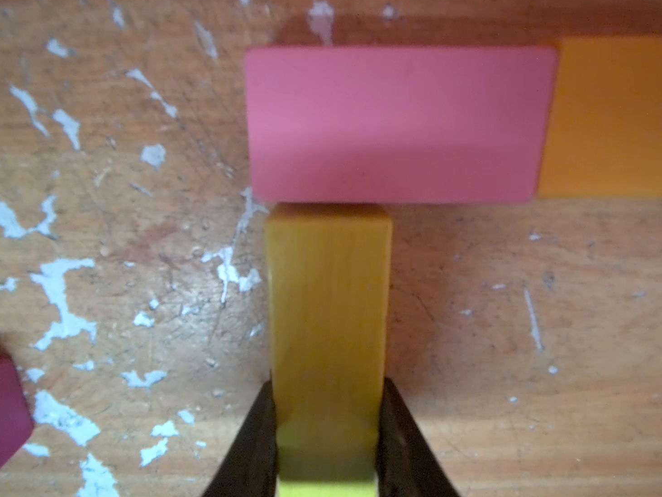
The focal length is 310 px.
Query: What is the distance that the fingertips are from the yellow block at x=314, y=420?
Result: About 0.6 inches.
